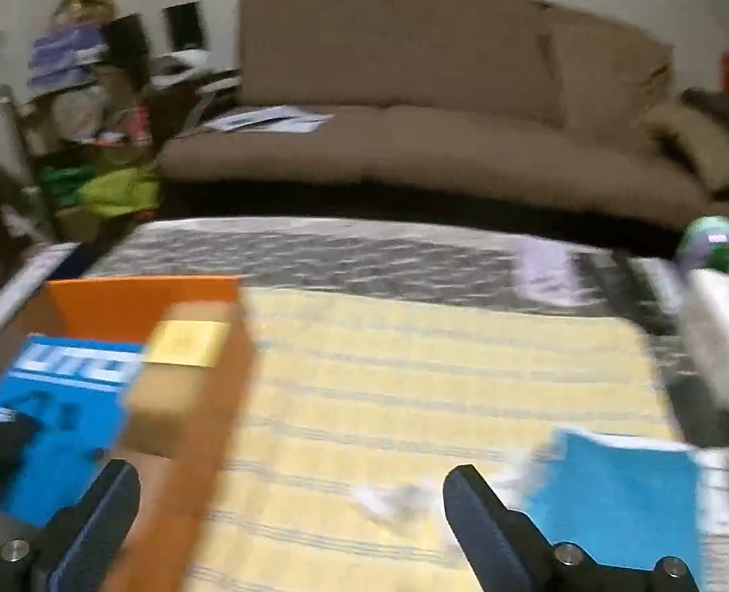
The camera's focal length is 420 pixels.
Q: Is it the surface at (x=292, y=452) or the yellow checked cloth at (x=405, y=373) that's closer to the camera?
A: The surface at (x=292, y=452)
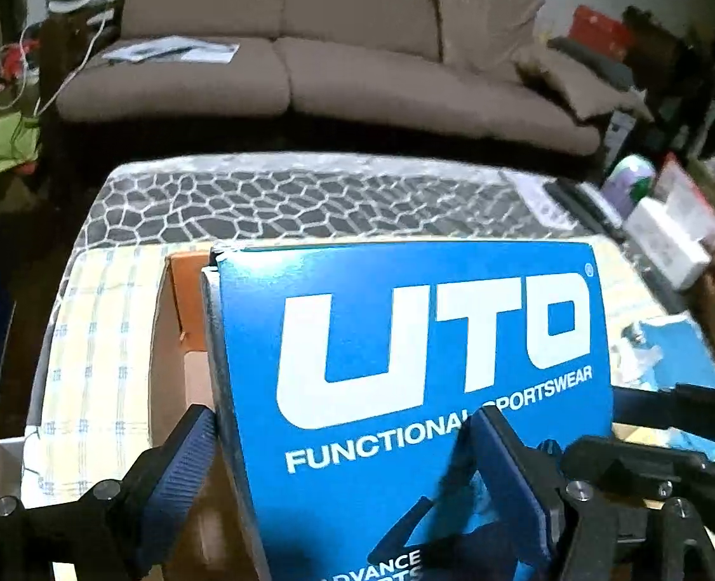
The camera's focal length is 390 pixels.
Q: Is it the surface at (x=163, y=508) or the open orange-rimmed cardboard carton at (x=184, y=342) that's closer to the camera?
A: The surface at (x=163, y=508)
